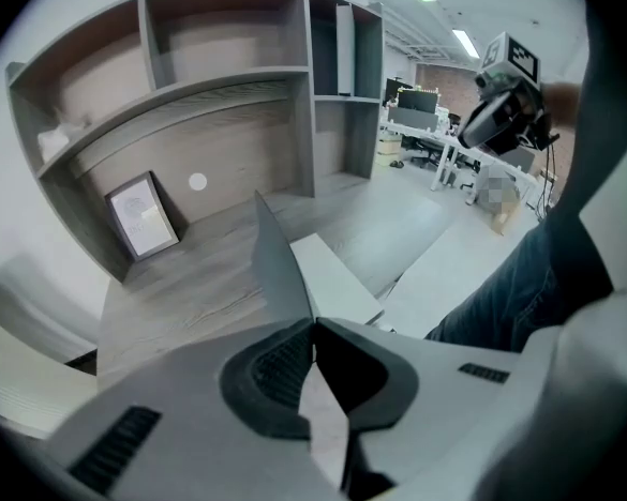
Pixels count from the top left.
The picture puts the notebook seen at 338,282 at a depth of 28.0 centimetres.
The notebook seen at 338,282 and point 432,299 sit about 110.0 centimetres from each other.
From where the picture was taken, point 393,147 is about 240.4 centimetres away.
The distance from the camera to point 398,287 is 105.7 centimetres.
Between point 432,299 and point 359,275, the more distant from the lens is point 432,299.
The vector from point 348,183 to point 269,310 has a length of 48.7 centimetres.
